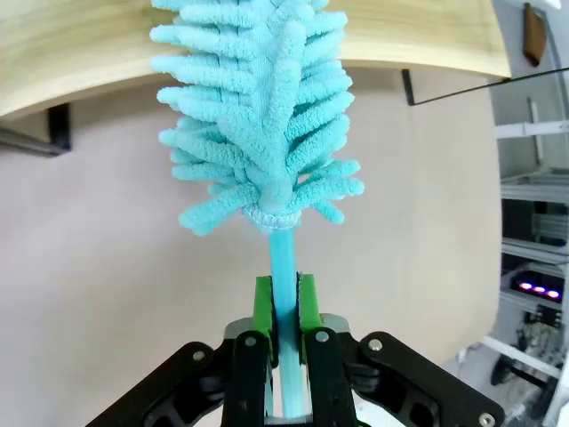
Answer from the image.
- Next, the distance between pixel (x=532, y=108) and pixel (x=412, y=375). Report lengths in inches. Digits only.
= 98.6
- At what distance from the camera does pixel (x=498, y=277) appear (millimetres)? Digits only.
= 473
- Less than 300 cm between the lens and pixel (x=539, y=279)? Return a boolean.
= True
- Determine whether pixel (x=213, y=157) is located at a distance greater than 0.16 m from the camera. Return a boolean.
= False
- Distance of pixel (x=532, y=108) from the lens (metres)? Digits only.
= 1.721
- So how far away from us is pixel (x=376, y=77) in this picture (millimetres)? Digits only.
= 352
